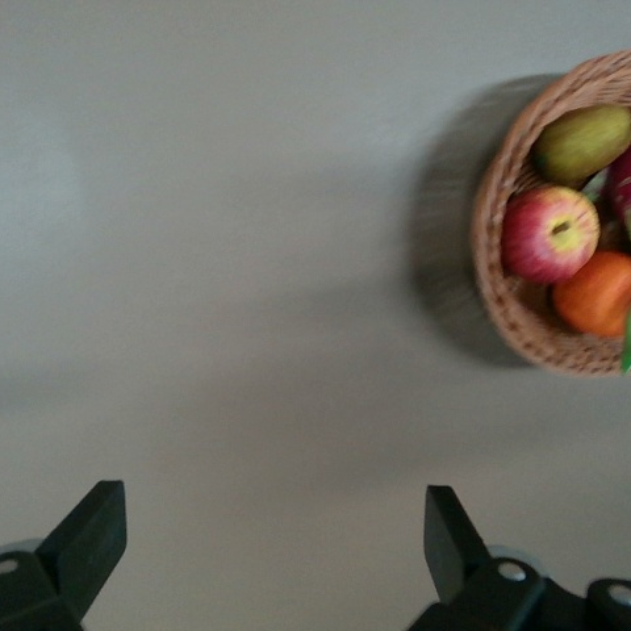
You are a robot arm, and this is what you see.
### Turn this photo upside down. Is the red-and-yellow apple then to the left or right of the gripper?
Left

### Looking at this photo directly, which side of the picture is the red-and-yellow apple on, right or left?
Right

